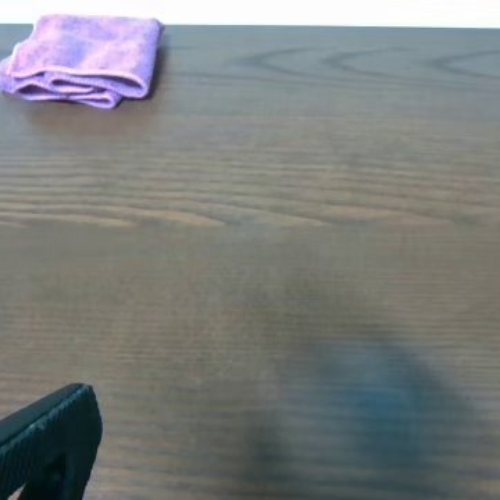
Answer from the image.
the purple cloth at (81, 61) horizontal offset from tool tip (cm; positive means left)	19.9
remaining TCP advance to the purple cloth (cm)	36.4
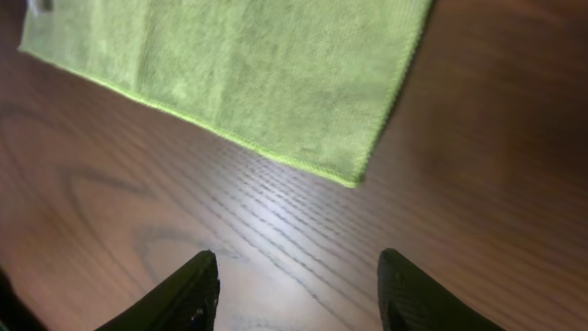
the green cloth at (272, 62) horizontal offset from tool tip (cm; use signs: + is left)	1.3
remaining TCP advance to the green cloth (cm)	10.7
